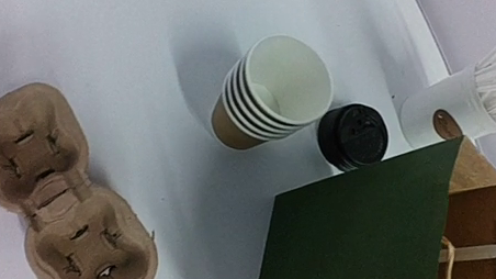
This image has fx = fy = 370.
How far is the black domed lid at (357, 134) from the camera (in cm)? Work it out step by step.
Physical size ≈ 9.5 cm
Edge pixels: (319, 146), (385, 127)
Size in the image = √((385 − 319)² + (146 − 127)²) = 69 px
Distance = focal length × physical size ÷ size in the image = 370 × 9.5 ÷ 69 = 50.9 cm
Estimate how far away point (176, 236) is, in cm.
36.8
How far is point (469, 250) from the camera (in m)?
0.290
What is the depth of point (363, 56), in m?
0.590
